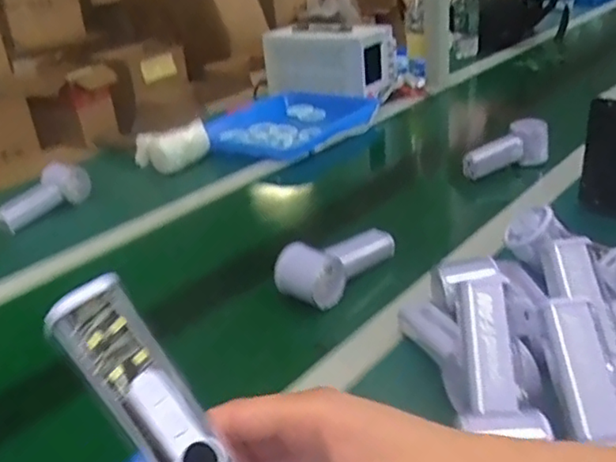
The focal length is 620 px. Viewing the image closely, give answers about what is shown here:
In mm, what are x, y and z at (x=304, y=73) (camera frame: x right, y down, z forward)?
(-7, -347, 1369)

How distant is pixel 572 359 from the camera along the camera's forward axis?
0.425m

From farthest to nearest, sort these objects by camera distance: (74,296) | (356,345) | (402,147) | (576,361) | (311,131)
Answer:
(402,147) → (311,131) → (356,345) → (576,361) → (74,296)

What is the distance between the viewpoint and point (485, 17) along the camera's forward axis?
1.897 metres

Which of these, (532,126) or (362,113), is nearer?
(532,126)

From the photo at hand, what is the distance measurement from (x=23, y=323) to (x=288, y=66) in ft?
2.635

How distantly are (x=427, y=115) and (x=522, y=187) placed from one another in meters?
0.556

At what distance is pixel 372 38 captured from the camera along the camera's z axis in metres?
1.301

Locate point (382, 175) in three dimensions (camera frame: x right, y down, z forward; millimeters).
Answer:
(173, -130, 1452)

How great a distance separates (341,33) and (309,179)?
0.344 m

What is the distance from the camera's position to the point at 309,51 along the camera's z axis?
1.322 m

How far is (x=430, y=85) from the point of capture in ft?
4.840

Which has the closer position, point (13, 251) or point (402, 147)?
point (13, 251)

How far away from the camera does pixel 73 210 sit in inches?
39.51

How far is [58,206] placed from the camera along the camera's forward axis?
979 millimetres

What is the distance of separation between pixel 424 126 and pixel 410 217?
0.735ft

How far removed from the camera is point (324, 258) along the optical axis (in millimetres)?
662

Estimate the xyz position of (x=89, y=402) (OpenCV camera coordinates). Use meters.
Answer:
(-0.313, 0.245, 0.893)

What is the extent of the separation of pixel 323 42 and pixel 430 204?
533mm

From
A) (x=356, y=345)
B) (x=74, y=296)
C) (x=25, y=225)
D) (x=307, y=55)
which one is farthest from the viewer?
(x=307, y=55)

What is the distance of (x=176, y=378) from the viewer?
25.6 cm

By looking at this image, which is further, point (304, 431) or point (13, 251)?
point (13, 251)

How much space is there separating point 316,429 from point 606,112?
24.42 inches
